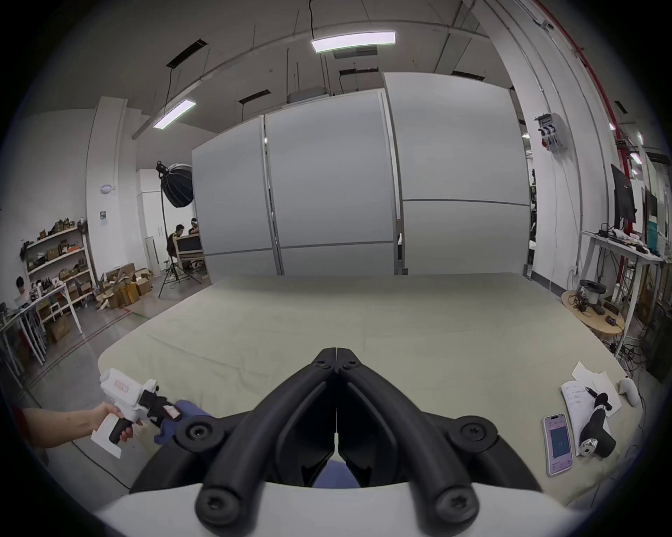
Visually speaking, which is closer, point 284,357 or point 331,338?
point 284,357

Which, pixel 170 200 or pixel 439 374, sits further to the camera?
pixel 170 200

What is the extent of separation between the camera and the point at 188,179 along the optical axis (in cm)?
256.2

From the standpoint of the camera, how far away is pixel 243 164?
148.9 centimetres

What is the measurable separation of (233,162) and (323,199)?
0.946m

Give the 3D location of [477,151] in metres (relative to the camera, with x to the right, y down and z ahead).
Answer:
(1.080, -0.891, 1.087)

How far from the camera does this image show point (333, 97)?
1191 mm

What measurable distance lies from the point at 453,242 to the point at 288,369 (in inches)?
55.33

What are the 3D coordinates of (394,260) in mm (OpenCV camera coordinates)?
(452, -61, 1490)

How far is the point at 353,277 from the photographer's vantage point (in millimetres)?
1139

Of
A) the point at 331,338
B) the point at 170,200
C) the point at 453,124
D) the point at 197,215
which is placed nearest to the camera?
the point at 331,338

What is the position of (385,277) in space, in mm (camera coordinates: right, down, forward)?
(278, 47, 1090)

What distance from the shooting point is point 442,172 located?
3.969 ft

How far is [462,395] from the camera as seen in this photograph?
330 millimetres

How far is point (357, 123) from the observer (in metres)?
1.232

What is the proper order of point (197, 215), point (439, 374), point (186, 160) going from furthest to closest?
point (186, 160) > point (197, 215) > point (439, 374)

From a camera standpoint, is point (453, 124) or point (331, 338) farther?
point (453, 124)

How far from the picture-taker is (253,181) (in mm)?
1519

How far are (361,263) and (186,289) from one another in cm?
287.8

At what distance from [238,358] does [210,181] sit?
183.8cm

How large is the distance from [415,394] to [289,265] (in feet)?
4.846

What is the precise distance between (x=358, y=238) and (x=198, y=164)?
1830mm

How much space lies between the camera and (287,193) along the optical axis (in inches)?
59.28
